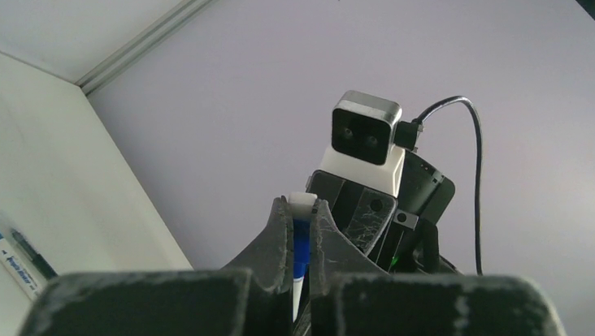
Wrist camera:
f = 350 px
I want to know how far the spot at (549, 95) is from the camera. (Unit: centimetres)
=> 66.5 cm.
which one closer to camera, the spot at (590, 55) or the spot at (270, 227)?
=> The spot at (270, 227).
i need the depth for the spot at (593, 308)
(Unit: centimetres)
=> 62.1 cm.
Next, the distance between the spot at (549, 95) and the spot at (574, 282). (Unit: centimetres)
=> 35.9 cm.
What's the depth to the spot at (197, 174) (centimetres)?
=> 75.5 cm.
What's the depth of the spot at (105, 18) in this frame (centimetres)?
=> 65.8 cm.
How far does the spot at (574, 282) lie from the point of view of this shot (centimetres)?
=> 63.0 cm.
